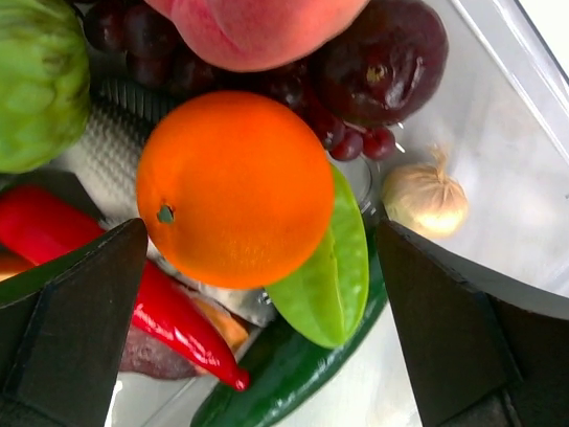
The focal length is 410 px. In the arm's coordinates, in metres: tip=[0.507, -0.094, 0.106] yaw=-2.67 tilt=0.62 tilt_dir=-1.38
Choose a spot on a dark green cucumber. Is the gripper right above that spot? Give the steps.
Dark green cucumber: at (290, 368)
Going straight down, the gripper lands at: (264, 232)
Gap right in the image ~ 0.024 m
Gap up in the image ~ -0.104 m
Image right, in the arm's axes = (cos(yaw), sin(yaw)) = (cos(-2.67), sin(-2.67)) = (-0.891, -0.454)
Image up, in the arm's axes = (-sin(yaw), cos(yaw)) = (0.454, -0.891)
Move = gap right * image right + gap up * image up = 0.024 * (-0.891, -0.454) + (-0.104) * (0.454, -0.891) = (-0.069, 0.082) m
New position = tip + move = (0.507, -0.094) + (-0.069, 0.082) = (0.438, -0.012) m
Distance to move = sqrt((-0.069)**2 + 0.082**2) = 0.107 m
Lined up (within 0.02 m)? 0.107 >= 0.02, so no
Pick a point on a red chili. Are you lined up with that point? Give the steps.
Red chili: at (31, 222)
Going straight down, the gripper lands at: (264, 232)
Gap right in the image ~ -0.098 m
Gap up in the image ~ -0.012 m (measured in the arm's xy plane; from this camera angle, the point appears above the landing spot)
Image right, in the arm's axes = (cos(yaw), sin(yaw)) = (cos(-2.67), sin(-2.67)) = (-0.891, -0.454)
Image up, in the arm's axes = (-sin(yaw), cos(yaw)) = (0.454, -0.891)
Move = gap right * image right + gap up * image up = -0.098 * (-0.891, -0.454) + (-0.012) * (0.454, -0.891) = (0.082, 0.055) m
New position = tip + move = (0.507, -0.094) + (0.082, 0.055) = (0.589, -0.039) m
Distance to move = sqrt(0.082**2 + 0.055**2) = 0.099 m
Lined up (within 0.02 m)? 0.099 >= 0.02, so no
